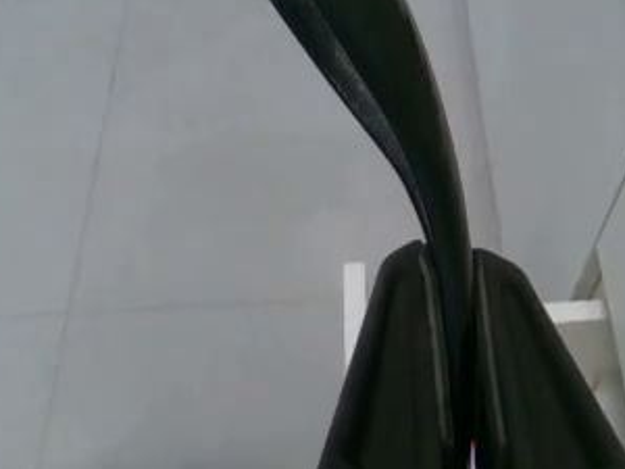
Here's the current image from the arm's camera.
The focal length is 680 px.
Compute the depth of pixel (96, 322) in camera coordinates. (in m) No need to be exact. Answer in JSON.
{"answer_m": 1.16}
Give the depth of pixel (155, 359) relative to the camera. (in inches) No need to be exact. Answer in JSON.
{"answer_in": 44}
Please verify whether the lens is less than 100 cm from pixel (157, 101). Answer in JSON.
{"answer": false}
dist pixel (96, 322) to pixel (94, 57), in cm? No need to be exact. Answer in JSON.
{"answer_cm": 60}
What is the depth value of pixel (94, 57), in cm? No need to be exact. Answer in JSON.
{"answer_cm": 148}
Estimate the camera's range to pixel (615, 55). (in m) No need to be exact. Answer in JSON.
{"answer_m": 0.41}
